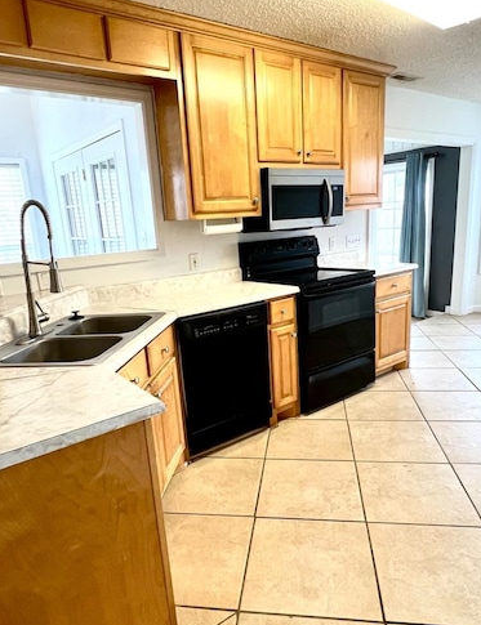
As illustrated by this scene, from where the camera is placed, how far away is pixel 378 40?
8.91ft

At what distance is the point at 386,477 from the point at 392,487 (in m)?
0.09

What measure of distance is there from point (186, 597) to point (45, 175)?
4.41 meters

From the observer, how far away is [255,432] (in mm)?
2667

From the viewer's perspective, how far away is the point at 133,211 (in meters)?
2.84

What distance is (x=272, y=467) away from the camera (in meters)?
2.31

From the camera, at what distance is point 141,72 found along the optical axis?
7.18ft

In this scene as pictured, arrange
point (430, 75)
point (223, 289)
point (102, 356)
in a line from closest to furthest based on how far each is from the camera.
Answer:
point (102, 356) < point (223, 289) < point (430, 75)

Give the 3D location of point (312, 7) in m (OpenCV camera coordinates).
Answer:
(0.39, -1.66, 2.22)

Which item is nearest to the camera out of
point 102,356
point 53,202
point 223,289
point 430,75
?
point 102,356

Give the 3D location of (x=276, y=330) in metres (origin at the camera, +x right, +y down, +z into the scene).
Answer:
(0.24, 0.11, 2.63)

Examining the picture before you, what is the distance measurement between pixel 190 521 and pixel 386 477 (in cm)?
104

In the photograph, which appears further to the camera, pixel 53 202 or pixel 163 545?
pixel 53 202

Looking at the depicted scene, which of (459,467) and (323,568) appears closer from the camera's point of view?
(323,568)

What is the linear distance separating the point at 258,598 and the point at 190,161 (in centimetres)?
219

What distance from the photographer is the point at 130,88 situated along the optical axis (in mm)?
2479

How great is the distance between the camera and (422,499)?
198 cm

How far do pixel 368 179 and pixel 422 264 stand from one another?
2432 mm

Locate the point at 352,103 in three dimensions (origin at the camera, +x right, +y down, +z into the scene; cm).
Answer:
(86, -160, 313)

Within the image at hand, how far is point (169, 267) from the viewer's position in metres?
2.77

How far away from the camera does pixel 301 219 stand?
9.68ft

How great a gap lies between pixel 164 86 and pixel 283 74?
836 mm

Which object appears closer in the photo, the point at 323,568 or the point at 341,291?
the point at 323,568
